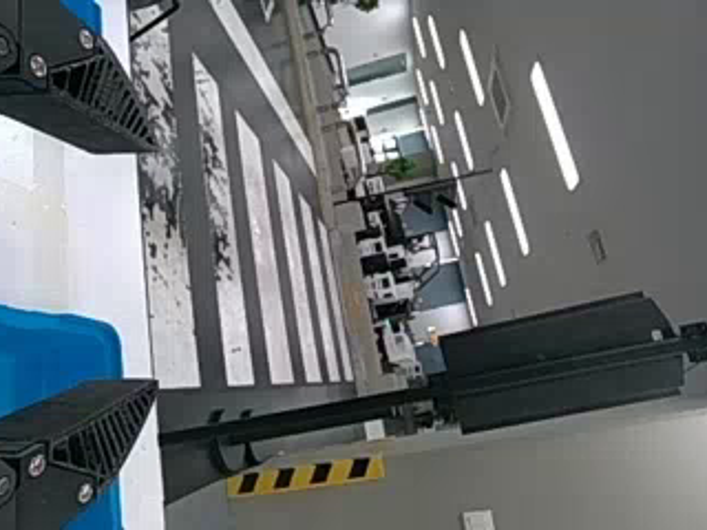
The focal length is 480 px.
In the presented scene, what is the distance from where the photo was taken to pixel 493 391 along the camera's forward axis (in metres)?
1.628

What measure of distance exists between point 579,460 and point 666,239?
1.773 m

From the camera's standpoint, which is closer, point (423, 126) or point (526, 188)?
point (526, 188)

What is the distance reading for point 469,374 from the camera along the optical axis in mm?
1611

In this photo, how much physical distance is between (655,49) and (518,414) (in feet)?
7.842

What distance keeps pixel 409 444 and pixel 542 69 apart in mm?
3808

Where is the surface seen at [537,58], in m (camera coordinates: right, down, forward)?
(1.766, -1.994, 4.704)

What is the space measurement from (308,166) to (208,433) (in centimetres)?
559.7

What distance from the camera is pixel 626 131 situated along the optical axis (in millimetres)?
3365

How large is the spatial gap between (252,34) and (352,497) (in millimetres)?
4817

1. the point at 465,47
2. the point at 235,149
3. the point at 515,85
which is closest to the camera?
the point at 235,149

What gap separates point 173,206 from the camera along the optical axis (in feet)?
8.087

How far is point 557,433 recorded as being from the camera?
7.321 feet

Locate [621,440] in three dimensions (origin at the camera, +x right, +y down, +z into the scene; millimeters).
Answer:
(1170, 770, 2166)

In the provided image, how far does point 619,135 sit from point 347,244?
4.774m

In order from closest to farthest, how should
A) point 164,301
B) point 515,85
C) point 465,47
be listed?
1. point 164,301
2. point 515,85
3. point 465,47

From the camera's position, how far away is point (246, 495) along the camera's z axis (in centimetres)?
234.4

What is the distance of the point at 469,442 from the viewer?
2277 millimetres

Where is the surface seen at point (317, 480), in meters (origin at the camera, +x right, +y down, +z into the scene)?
(-0.180, 1.043, 2.313)

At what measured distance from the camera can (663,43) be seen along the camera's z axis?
272.9 cm

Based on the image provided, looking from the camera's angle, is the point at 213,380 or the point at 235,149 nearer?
the point at 213,380

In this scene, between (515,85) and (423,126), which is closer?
(515,85)

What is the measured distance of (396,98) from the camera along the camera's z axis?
7.675 m
